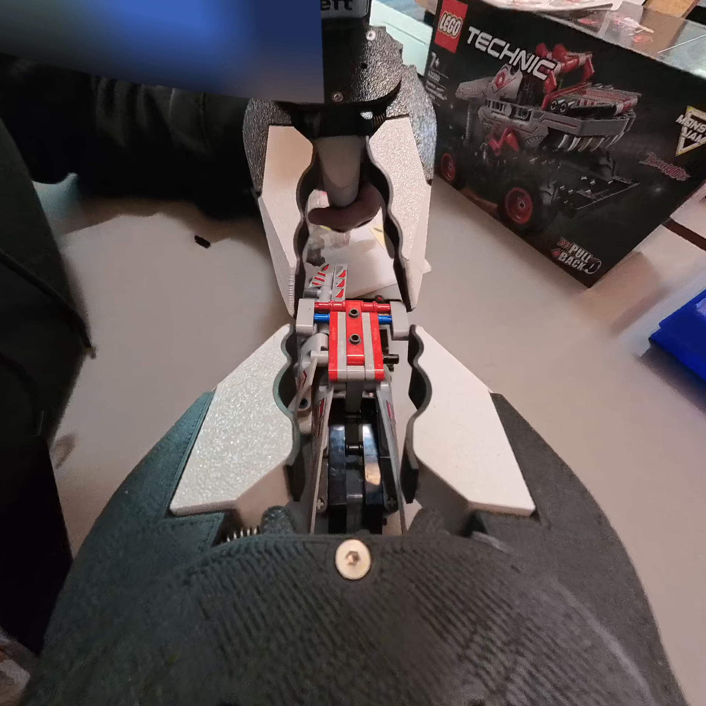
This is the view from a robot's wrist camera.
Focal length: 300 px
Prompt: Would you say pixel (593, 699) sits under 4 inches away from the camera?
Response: yes

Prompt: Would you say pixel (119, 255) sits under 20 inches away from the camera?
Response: yes

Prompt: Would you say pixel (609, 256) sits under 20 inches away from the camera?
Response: yes

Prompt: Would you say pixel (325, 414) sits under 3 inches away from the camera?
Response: no

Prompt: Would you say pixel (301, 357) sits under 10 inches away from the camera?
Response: yes

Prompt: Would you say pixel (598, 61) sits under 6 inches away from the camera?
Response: no

